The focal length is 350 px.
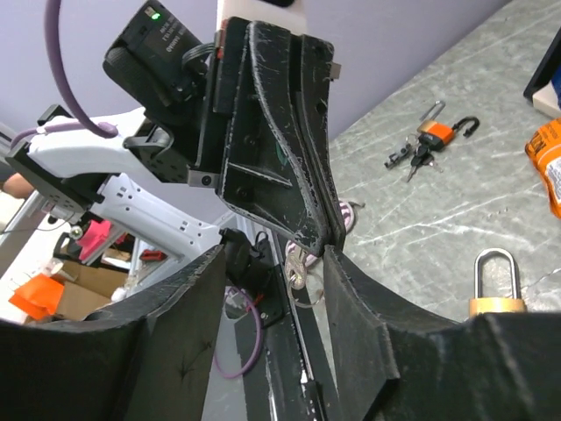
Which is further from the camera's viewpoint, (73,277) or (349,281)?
(73,277)

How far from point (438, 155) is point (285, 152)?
1.653 ft

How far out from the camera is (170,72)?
23.7 centimetres

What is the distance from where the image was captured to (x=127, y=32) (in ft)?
0.728

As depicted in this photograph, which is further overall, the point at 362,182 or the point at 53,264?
the point at 53,264

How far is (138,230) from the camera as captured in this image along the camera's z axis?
0.528 metres

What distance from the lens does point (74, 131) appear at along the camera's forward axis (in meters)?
0.386

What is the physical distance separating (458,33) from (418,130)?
0.957 feet

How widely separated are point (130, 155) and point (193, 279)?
27.2 cm

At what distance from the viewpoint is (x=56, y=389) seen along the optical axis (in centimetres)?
4.5

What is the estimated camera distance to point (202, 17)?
2.085ft

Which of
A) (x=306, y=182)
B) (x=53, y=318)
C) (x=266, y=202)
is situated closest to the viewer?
(x=306, y=182)

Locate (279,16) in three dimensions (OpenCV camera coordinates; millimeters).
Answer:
(-4, -109, 195)

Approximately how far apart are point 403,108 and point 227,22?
613mm

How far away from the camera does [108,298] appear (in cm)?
235.4

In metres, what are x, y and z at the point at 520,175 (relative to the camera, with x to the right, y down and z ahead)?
(0.325, -0.045, 0.475)

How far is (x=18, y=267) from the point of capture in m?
2.247
